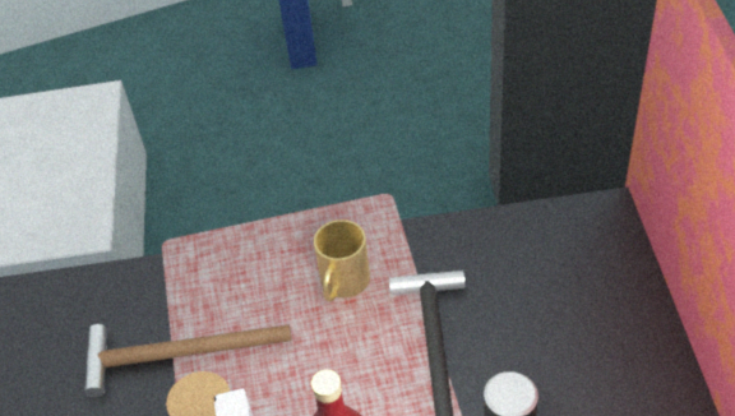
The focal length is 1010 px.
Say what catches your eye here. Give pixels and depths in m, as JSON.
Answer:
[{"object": "hammer", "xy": [167, 350], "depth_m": 1.465}]

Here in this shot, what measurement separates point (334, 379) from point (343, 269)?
403mm

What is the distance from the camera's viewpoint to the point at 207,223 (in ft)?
9.579

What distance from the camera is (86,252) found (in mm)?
2479

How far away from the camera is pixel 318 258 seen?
148.8 cm

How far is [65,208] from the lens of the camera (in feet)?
8.468

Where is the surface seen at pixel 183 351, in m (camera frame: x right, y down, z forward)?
(-0.269, 0.210, 1.466)

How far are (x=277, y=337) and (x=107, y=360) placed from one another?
25.1 cm

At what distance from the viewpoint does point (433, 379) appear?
1402 mm

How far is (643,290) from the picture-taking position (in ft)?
4.925

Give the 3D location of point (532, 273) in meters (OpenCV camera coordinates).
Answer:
(0.248, 0.099, 1.536)

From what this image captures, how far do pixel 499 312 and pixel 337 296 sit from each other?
0.795ft

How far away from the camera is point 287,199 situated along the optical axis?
2958 millimetres

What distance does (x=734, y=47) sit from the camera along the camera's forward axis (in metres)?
1.174
